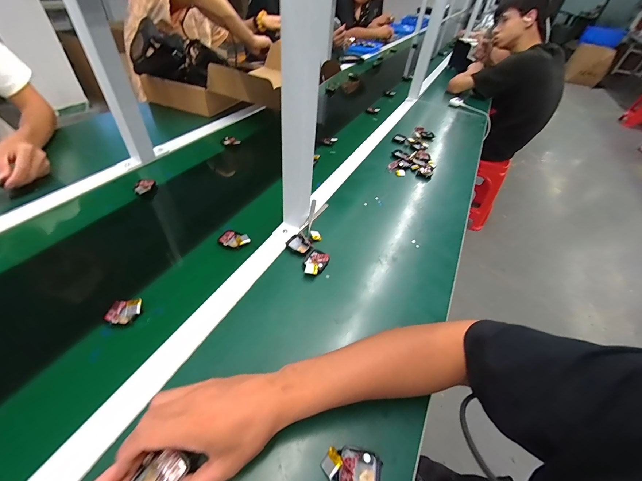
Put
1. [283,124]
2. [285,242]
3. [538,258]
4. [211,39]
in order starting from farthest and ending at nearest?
[538,258]
[211,39]
[285,242]
[283,124]

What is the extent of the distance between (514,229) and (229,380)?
6.003 ft

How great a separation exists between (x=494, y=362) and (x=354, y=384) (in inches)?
5.60

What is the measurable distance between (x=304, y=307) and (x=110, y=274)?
826 mm

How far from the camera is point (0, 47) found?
64.0 cm

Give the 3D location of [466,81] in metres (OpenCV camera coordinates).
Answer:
(0.616, -0.676, 1.175)

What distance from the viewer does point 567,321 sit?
1.302 meters

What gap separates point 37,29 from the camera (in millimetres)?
1659

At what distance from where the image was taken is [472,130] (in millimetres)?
1027

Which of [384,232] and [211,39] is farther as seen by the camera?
[211,39]

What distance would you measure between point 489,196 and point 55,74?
283.2 centimetres

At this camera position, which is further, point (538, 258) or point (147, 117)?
point (538, 258)

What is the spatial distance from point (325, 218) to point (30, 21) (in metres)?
2.358

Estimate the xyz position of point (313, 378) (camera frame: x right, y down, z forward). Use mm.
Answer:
(-8, 144, 289)

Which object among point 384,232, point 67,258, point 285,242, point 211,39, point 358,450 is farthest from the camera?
point 211,39

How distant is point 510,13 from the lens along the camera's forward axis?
1087mm

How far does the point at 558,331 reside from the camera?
1.328 meters

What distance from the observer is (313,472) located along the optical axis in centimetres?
29.4

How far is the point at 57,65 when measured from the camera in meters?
1.821

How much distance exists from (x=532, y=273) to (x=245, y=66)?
1.725m

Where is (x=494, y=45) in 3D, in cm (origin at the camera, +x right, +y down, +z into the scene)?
(77.4, -87.2, 124.0)

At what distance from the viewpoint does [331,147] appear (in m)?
0.821

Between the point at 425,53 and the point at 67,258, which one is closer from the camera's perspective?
the point at 67,258
